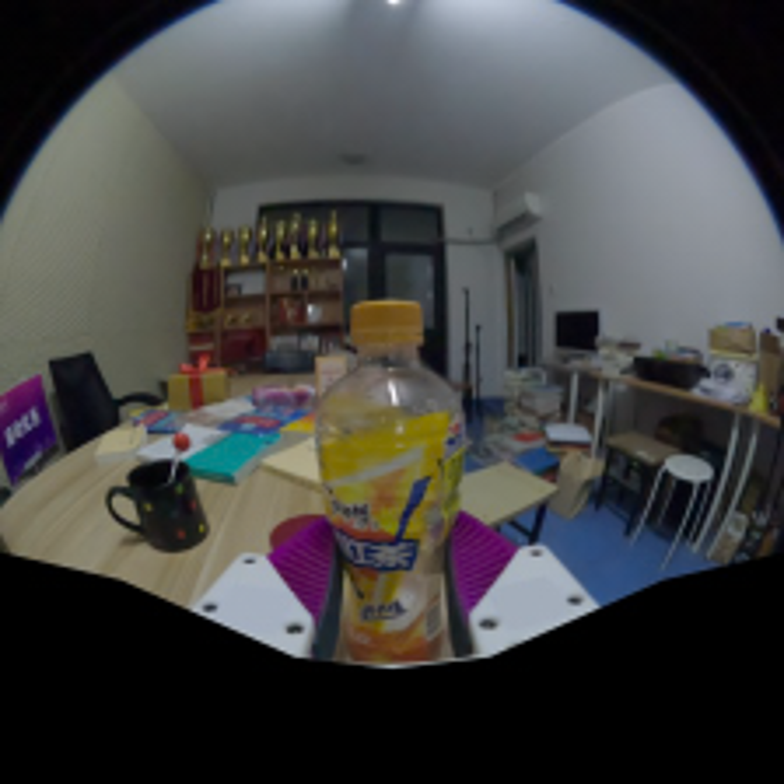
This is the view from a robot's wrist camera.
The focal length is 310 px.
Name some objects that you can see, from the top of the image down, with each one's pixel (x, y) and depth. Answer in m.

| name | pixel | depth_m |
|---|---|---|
| white air conditioner | [526, 208] | 2.582 |
| black computer monitor | [575, 330] | 2.319 |
| black office chair | [278, 362] | 2.381 |
| gold gift box | [215, 383] | 0.817 |
| red lollipop | [180, 446] | 0.297 |
| teal book | [229, 460] | 0.444 |
| black mug | [173, 516] | 0.222 |

